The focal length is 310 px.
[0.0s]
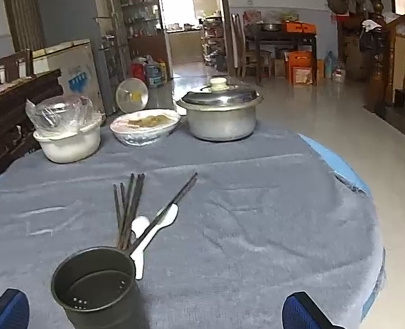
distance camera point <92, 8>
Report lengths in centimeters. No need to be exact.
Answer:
267
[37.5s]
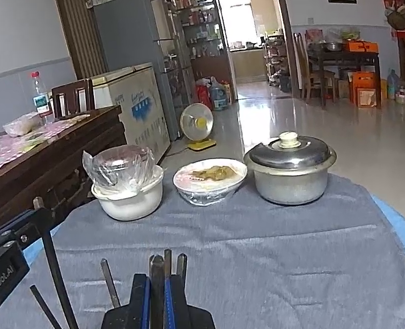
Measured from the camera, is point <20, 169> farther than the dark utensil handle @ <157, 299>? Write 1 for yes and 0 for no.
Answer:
1
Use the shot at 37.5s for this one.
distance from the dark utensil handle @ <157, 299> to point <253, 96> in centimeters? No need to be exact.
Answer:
496
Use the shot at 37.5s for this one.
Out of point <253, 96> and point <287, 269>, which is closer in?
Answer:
point <287, 269>
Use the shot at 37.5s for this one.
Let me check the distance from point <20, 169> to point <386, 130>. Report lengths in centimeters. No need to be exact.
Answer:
327
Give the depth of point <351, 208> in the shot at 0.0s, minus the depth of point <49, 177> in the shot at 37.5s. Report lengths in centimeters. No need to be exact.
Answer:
-27
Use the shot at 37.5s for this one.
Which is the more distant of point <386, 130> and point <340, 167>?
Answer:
point <386, 130>
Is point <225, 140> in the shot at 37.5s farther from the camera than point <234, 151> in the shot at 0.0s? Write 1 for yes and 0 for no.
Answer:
1
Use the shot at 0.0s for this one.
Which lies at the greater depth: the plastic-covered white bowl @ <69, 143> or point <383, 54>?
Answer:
point <383, 54>
